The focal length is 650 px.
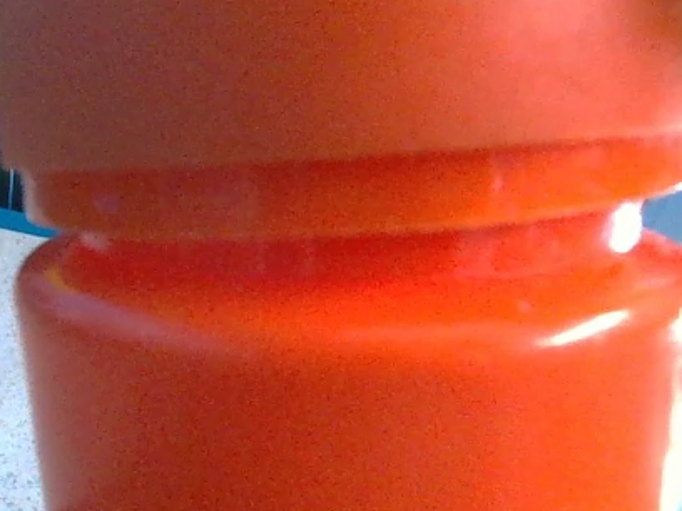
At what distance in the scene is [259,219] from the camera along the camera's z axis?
0.152 ft

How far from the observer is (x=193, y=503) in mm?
47

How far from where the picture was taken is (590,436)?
0.047 metres

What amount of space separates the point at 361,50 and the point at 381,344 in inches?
0.76

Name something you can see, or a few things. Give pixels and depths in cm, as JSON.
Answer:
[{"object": "bottle", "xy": [365, 443], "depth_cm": 4.4}]

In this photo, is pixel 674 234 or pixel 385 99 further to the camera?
pixel 674 234

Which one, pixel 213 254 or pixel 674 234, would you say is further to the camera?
pixel 674 234

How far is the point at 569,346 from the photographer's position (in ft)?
0.148

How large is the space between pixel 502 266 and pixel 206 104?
2.4cm

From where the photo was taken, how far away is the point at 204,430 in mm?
45

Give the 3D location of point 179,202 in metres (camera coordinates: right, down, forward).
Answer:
(-0.012, -0.004, 0.047)

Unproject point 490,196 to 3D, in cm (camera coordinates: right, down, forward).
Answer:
(1.1, -0.4, 4.6)

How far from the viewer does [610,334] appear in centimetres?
4.6

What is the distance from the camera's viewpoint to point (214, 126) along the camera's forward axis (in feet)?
0.146

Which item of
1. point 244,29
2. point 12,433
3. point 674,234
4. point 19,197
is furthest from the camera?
point 19,197

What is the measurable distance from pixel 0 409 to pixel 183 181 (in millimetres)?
460

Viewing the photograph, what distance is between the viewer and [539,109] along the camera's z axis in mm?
45
